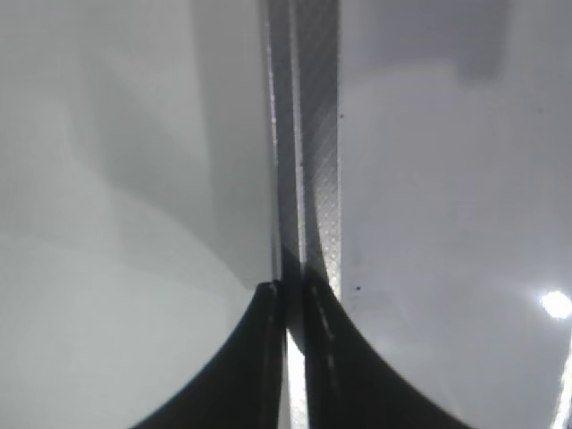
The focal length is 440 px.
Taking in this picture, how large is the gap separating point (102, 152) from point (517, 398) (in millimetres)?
178

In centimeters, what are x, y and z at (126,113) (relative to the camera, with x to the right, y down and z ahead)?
(-4.3, -2.3, 11.8)

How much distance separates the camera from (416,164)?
0.133 metres

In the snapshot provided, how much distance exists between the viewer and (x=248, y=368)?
7.7 centimetres

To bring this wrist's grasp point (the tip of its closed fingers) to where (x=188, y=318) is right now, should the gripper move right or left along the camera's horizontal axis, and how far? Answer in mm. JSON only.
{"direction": "left", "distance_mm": 35}

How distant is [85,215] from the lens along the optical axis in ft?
0.421

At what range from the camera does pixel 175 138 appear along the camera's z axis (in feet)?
0.401

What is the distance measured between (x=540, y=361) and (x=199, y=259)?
0.136 metres

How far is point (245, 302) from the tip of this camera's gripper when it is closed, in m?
0.029

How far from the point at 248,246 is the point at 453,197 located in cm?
6.6

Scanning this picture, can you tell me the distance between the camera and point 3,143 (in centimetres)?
11.8

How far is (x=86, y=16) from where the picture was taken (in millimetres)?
109

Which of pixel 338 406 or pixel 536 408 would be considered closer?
pixel 338 406

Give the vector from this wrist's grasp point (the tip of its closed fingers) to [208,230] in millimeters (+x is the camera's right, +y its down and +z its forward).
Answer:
(-26, -26, 14)

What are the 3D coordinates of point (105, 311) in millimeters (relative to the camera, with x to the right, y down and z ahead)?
(-57, 36, 141)

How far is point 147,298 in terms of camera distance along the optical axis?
0.141 meters

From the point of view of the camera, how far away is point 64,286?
0.136 meters

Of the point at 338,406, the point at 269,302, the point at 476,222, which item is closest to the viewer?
the point at 338,406

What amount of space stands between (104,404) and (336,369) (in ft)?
0.374

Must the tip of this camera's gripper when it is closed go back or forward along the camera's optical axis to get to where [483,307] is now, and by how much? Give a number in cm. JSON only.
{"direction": "forward", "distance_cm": 3.7}

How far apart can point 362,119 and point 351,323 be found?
0.058 m

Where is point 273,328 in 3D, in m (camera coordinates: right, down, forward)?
(-0.003, 0.027, 0.093)

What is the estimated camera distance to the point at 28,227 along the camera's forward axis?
0.128 meters

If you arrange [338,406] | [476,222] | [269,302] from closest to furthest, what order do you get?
[338,406]
[269,302]
[476,222]

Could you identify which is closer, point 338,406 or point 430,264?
point 338,406

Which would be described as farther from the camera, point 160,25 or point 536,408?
point 536,408

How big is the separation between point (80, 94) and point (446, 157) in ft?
0.343
